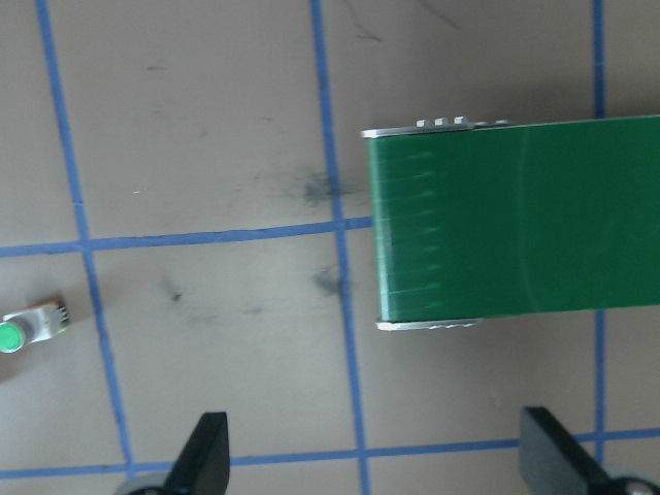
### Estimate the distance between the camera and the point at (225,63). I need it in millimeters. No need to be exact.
422 millimetres.

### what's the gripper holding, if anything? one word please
nothing

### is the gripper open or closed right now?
open

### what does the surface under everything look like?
greyish-beige with a blue line grid

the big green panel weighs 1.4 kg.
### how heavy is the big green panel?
1.4 kg

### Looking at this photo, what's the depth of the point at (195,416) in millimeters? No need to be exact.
483 millimetres.

